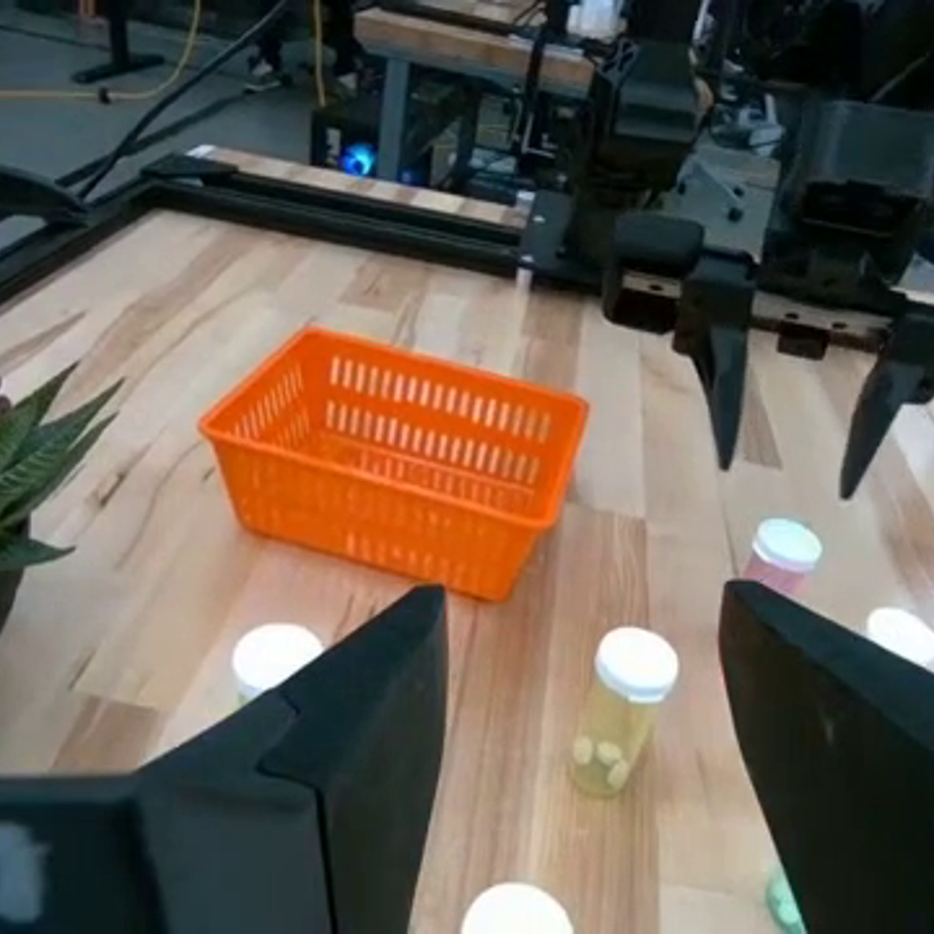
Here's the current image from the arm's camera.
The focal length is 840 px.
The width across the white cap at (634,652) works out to 2.7 cm.
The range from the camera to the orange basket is 44.4 cm.
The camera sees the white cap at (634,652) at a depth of 27.3 cm.
